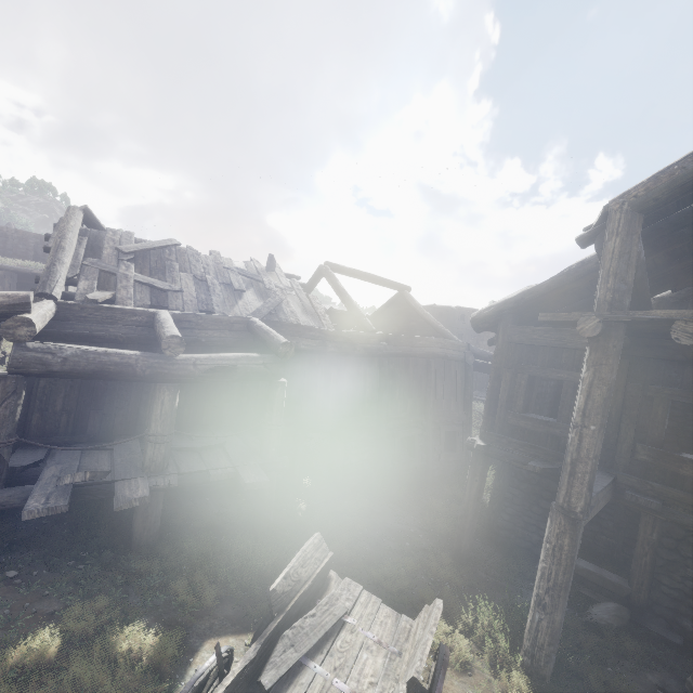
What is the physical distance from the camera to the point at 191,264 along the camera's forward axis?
1154 cm

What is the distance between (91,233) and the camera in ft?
35.1

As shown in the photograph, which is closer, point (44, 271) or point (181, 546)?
point (181, 546)

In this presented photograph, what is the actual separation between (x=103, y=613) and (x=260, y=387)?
5852 millimetres

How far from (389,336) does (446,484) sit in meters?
6.54

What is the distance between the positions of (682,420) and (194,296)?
14064 millimetres

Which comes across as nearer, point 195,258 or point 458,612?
point 458,612

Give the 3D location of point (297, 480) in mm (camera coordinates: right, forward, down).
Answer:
(-1496, 10523, 4061)

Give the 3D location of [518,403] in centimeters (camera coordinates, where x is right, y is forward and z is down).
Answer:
(401, 810, 133)

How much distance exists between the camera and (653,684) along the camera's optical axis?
593 centimetres

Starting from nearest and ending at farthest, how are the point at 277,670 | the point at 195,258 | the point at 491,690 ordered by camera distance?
1. the point at 277,670
2. the point at 491,690
3. the point at 195,258

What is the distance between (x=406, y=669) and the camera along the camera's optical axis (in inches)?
150

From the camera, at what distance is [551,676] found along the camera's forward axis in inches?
203

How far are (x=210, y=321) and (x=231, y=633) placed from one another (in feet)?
21.7

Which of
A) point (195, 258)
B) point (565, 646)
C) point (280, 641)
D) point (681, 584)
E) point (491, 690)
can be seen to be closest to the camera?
point (280, 641)

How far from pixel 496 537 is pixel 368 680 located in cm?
767

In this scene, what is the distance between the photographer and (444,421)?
46.6 ft

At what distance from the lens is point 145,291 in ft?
31.0

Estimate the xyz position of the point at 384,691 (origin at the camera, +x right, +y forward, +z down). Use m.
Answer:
(0.43, 3.84, 3.82)

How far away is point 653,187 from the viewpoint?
4668mm

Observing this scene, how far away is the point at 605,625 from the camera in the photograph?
7.18 m

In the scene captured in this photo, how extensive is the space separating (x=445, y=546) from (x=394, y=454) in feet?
12.7

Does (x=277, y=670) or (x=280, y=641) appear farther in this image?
(x=280, y=641)
